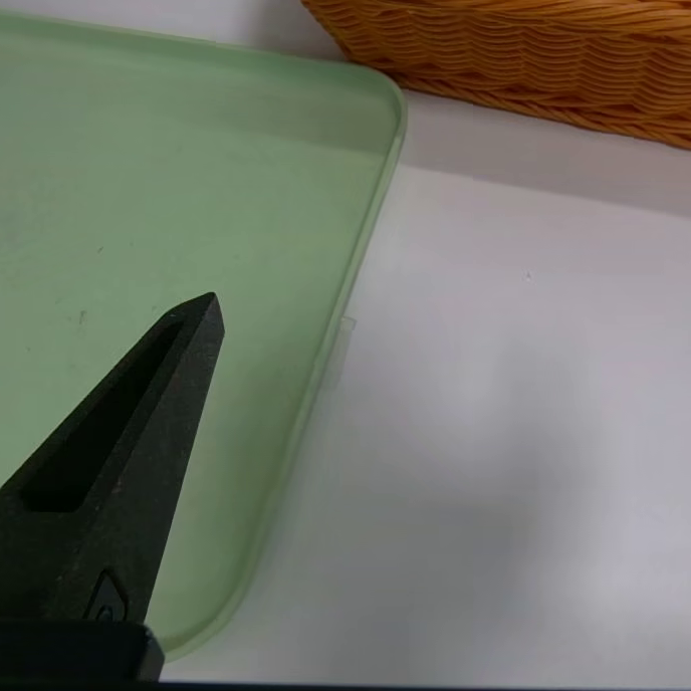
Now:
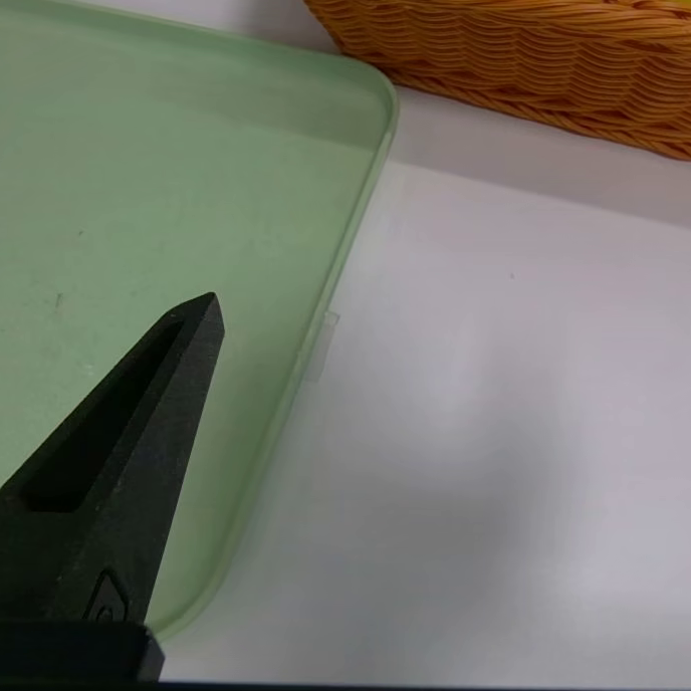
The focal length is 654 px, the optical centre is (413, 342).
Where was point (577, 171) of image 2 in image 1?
[589, 167]
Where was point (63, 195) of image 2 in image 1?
[82, 213]
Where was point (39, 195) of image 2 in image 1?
[59, 215]
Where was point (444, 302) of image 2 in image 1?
[459, 305]
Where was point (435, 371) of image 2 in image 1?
[452, 374]
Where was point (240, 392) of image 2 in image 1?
[260, 401]
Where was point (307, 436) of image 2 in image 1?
[327, 443]
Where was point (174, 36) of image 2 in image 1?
[184, 52]
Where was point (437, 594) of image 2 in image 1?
[461, 597]
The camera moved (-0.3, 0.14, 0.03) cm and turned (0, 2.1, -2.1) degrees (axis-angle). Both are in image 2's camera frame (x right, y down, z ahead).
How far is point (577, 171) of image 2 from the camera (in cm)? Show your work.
Same point in image 1: (589, 167)
Lens distortion: small
Corrected for the turn = (589, 167) rotated by (0, -2.1, 2.1) degrees = (570, 175)
Disparity in x = 570 − 577 = -7 px, too small to triangulate
Depth by eye ≈ 30.3 cm
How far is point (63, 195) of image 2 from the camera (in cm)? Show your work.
Same point in image 1: (82, 213)
Lens distortion: small
Corrected for the turn = (82, 213) rotated by (0, -2.1, 2.1) degrees = (56, 198)
Disparity in x = 56 − 63 = -7 px, too small to triangulate
Depth by eye ≈ 28.9 cm
